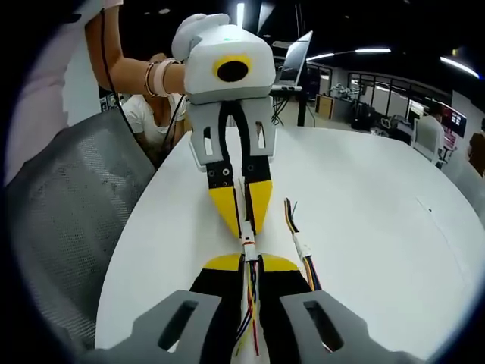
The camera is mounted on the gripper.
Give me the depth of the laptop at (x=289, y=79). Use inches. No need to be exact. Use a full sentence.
Relative to the camera, the laptop at (x=289, y=79) sits at a depth of 21 in.
